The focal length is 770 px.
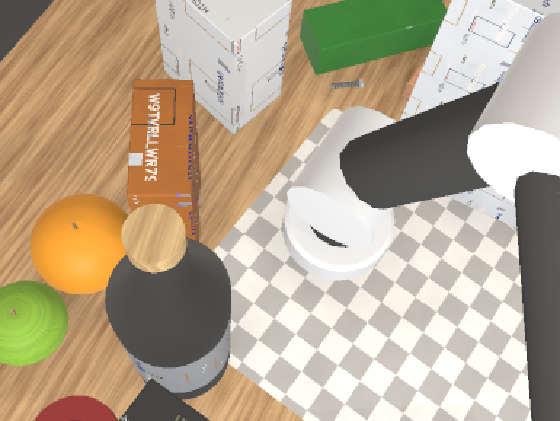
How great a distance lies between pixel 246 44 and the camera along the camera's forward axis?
1.994ft

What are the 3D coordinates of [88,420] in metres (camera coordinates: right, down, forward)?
(-0.145, 0.159, 0.623)

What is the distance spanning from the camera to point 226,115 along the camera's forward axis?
0.717 meters

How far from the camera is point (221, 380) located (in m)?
0.657

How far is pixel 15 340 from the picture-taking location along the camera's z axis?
0.605 metres

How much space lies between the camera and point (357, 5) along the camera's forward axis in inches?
29.25

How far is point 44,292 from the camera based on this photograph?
2.048ft

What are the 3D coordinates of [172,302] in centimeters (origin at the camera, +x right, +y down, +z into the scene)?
(-5.9, 5.0, 44.0)

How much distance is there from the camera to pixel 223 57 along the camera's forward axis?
24.69 inches

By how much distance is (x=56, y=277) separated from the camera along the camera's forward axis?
0.623 meters

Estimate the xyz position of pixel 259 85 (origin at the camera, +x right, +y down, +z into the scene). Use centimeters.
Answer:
(-1.8, -11.4, 69.4)

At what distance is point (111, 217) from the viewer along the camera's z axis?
2.068ft
